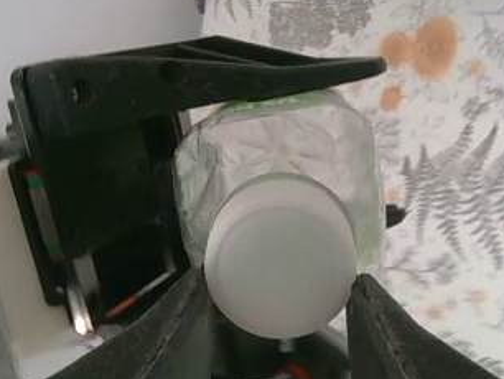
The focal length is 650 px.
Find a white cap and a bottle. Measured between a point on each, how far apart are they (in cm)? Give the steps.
White cap: at (280, 249), depth ≈ 14.0 cm
Bottle: at (280, 208), depth ≈ 13.7 cm
Gap in the image plane ≈ 0.9 cm
Depth gap = 14.0 − 13.7 = 0.3 cm
Straight-line distance = √(gap in the image plane² + depth gap²) = √(0.9² + 0.3²) = 0.9 cm
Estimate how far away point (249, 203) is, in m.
0.14
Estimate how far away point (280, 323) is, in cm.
14.4
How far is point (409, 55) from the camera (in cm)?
51.1
